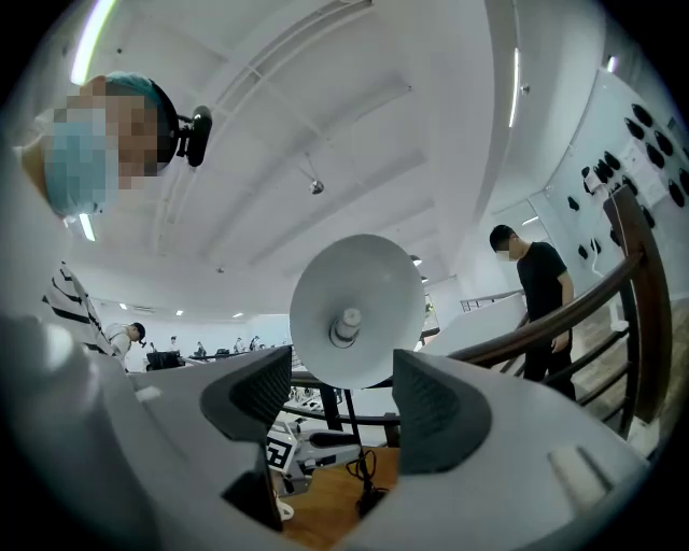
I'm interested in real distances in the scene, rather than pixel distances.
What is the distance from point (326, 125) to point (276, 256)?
3.65m

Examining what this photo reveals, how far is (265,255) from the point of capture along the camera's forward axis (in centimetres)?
443.4

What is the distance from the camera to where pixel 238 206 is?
2770mm

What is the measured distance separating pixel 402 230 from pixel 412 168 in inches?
77.26

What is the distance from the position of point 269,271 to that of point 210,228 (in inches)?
96.99

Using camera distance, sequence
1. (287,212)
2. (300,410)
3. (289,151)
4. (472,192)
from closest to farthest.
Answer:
(300,410)
(472,192)
(289,151)
(287,212)

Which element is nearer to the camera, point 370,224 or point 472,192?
point 472,192

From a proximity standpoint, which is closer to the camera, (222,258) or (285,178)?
(285,178)

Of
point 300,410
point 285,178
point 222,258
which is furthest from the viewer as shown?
point 222,258

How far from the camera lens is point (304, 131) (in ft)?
6.18

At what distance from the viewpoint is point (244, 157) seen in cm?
197.8

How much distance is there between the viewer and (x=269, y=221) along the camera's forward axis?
3360mm

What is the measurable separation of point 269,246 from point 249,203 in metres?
1.52

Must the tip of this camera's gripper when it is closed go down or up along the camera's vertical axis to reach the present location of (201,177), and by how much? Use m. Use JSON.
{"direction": "up", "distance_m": 1.603}

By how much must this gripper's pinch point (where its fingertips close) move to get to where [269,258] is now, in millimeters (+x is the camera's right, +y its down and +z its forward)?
(-2141, -442, 4519)

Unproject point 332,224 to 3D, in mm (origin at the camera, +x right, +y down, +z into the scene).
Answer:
(-239, -1184, 3962)

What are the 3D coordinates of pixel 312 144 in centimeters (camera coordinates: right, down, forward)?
(-44.1, -194.1, 209.9)

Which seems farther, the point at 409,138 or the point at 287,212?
the point at 287,212

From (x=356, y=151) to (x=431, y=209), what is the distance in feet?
8.96

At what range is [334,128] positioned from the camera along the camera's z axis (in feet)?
6.31

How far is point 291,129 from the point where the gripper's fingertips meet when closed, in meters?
2.75

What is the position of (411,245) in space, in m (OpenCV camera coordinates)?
(2.390, -0.886, 5.269)

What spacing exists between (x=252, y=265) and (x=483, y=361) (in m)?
5.34

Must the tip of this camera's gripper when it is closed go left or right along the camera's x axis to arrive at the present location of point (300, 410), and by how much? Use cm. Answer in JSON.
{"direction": "left", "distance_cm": 23.2}

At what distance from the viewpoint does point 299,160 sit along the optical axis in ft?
7.55

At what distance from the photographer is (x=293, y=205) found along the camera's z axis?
3.14 m

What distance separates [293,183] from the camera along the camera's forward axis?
8.782 ft
